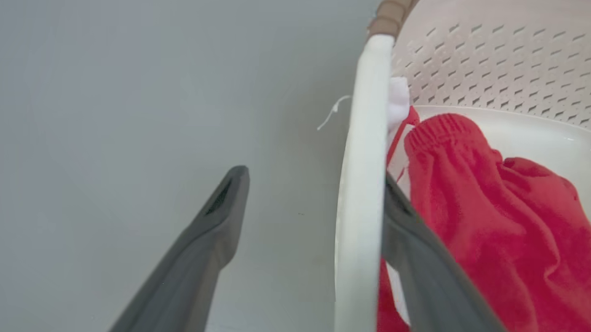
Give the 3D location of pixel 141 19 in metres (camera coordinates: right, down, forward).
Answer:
(-0.151, -0.143, 0.286)

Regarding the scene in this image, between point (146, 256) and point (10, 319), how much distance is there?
4.98 inches

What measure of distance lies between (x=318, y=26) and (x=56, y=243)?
31.6cm

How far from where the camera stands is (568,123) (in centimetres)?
22.3

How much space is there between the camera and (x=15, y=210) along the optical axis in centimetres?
26.0

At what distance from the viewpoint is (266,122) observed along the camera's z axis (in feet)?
0.930

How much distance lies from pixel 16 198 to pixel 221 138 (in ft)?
0.627

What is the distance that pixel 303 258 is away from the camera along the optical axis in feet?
0.891

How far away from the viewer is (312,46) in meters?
0.294

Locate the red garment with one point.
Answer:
(507, 236)

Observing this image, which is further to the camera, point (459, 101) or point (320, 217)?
point (320, 217)

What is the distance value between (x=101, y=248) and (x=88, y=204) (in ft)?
0.135

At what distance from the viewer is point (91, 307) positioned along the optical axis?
0.837ft

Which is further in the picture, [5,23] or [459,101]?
[5,23]

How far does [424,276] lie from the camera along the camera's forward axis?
0.229ft

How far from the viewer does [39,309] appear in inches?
9.87

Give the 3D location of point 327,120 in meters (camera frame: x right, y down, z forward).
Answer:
(0.031, -0.044, 0.286)
